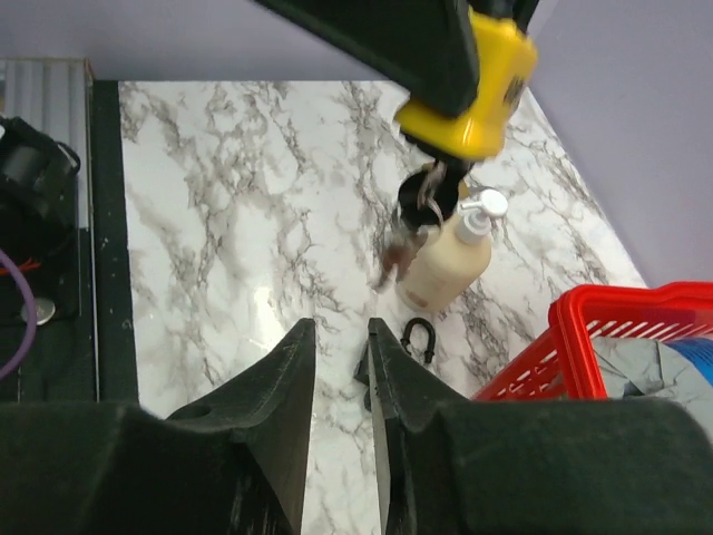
The point at (136, 307) lies at roughly 18.5 inches from the camera.
Depth comparison of the point at (619, 185) and the point at (100, 290): the farther is the point at (619, 185).
The point at (326, 440) appears at a camera distance of 17.8 inches.
Looking at the point at (68, 30) and the point at (75, 433), what sits nearer the lens is the point at (75, 433).
The z-distance from the camera to the point at (526, 217) is 26.3 inches.
The point at (75, 433) lies at a distance from the point at (326, 440) of about 17.7 inches.
